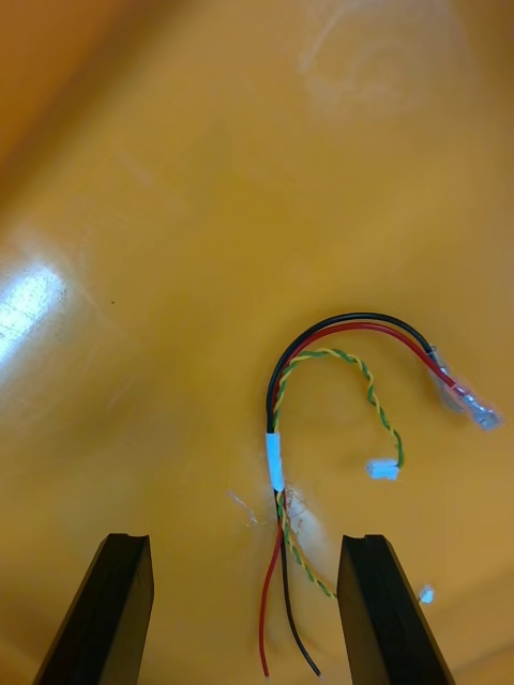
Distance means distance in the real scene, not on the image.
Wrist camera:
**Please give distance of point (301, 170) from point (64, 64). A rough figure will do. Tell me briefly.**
Around 67 millimetres.

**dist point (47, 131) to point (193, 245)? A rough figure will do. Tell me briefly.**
Just about 49 millimetres.

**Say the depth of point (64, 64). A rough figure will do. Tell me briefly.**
Estimated at 107 millimetres.

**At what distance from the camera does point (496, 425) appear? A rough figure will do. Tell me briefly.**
About 141 millimetres.

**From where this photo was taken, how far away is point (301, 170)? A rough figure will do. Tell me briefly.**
116 millimetres or so.

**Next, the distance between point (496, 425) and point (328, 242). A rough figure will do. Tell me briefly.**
Roughly 85 millimetres in a straight line.

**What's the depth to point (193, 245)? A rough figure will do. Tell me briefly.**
123 millimetres, roughly.

